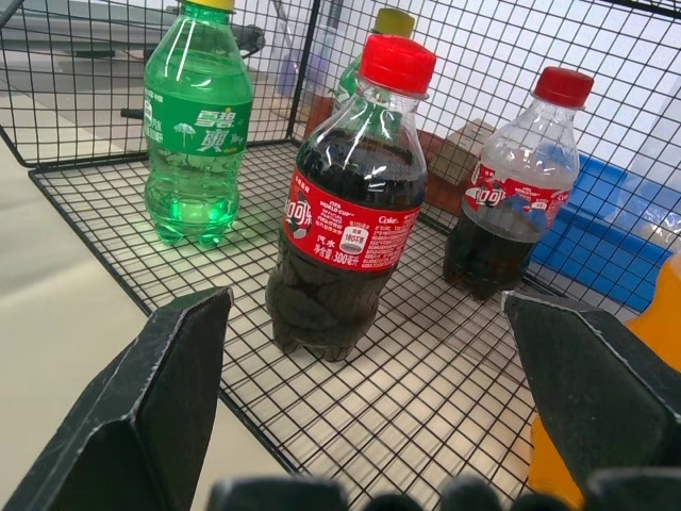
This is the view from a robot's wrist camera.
Making a collage where they overlap and the real depth order is kept, which of the yellow cap at <394, 21> or the bottle at <358, 183> goes in front? -> the bottle
For a time-of-flight sensor at the lens, would the bottle at <358, 183> or the yellow cap at <394, 21> return its echo later? Answer the bottle at <358, 183> or the yellow cap at <394, 21>. -> the yellow cap
